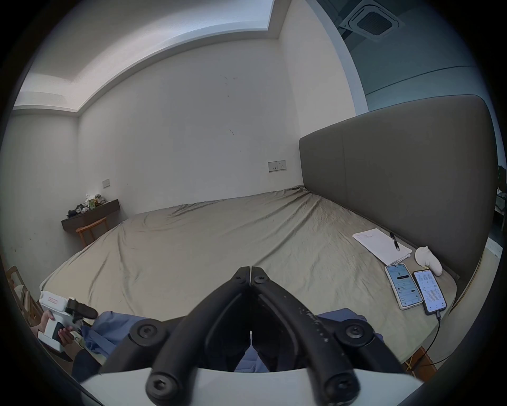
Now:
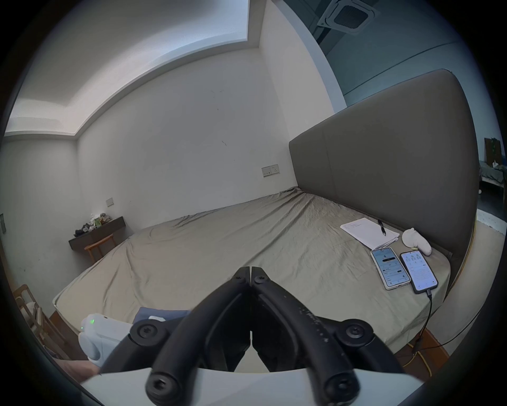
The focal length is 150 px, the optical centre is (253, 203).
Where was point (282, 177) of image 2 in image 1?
[288, 173]
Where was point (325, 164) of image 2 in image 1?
[339, 167]
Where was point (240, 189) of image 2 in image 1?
[243, 182]
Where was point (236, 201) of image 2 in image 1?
[238, 194]
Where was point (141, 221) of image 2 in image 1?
[137, 205]
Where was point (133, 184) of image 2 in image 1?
[131, 166]
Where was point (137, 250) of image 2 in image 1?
[129, 238]
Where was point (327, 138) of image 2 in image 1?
[345, 139]
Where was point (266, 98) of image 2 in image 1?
[280, 91]
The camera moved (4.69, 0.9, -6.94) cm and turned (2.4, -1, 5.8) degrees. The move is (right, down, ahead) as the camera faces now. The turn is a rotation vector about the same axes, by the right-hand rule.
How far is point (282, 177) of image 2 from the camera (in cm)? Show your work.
Match in image 1: (288, 173)
Lens distortion: small
Corrected for the turn = (288, 173) rotated by (-2.4, 1, -5.8) degrees = (288, 176)
Shift in x = 288 - 282 = 6 px, too small to triangulate
Estimated depth ~ 154.3 cm
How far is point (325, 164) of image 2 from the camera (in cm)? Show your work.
Match in image 1: (339, 167)
Lens distortion: too large to triangulate
Estimated depth ~ 83.1 cm
